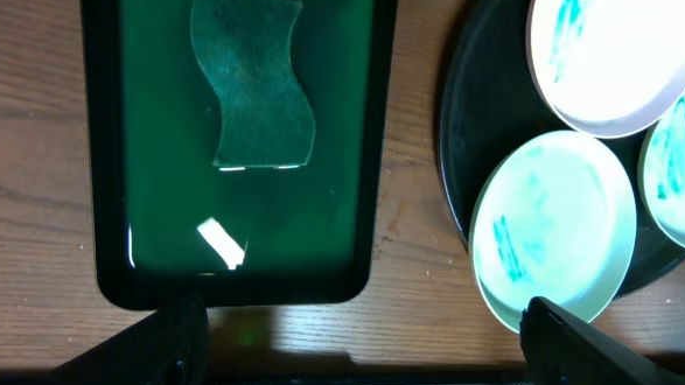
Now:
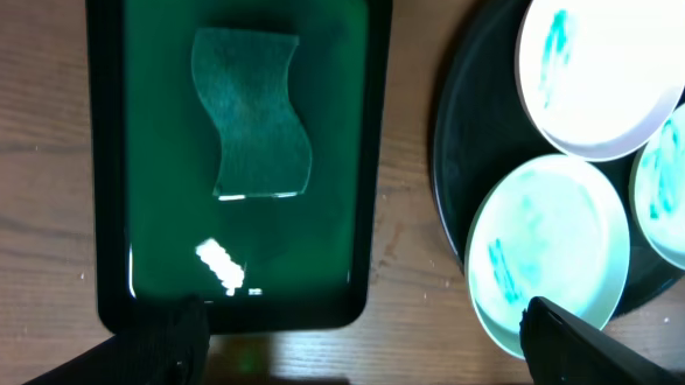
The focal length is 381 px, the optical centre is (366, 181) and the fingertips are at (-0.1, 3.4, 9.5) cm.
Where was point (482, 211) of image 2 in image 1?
[488, 188]
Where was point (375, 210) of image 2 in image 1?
[379, 185]
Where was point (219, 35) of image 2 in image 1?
out of view
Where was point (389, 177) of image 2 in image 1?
[393, 152]
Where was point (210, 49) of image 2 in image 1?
[210, 11]
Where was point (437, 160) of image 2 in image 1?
[443, 134]
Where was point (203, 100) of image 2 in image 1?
[202, 66]
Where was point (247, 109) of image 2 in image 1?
[248, 76]
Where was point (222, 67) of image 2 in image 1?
[222, 30]
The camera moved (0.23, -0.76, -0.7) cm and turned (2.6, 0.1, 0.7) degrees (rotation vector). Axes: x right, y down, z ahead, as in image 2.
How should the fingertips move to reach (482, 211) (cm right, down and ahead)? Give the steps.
Same point in image 1: (488, 188)
Lens distortion: small
With the camera's turn undone = (488, 188) rotated by (-2.6, -0.1, -0.7) degrees = (488, 204)
Disparity in y = 204 - 211 = -7 px, too small to triangulate
Depth by eye ≈ 32.1 cm
Right of the camera = (x - centre x) * depth / focal length = (482 - 366) * 32.1 / 381 = 9.8 cm
Down from the camera = (y - centre y) * depth / focal length = (211 - 181) * 32.1 / 381 = 2.5 cm
From the fingertips = (right, down, depth) - fingertips = (9.8, 2.5, 32.1) - (-0.1, 3.4, 9.5) = (9.9, -0.9, 22.6) cm
Between the fingers? no
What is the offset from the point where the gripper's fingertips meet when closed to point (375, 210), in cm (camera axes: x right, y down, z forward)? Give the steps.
Same point in image 1: (379, 185)
Lens distortion: small
With the camera's turn undone = (379, 185) rotated by (-2.6, -0.1, -0.7) degrees = (379, 202)
Disparity in y = 202 - 210 = -8 px, too small to triangulate
Depth by eye ≈ 30.9 cm
Right of the camera = (x - centre x) * depth / focal length = (375 - 366) * 30.9 / 381 = 0.7 cm
Down from the camera = (y - centre y) * depth / focal length = (210 - 181) * 30.9 / 381 = 2.4 cm
From the fingertips = (right, down, depth) - fingertips = (0.7, 2.4, 30.9) - (-0.1, 3.4, 9.5) = (0.8, -1.0, 21.4) cm
Between the fingers? no
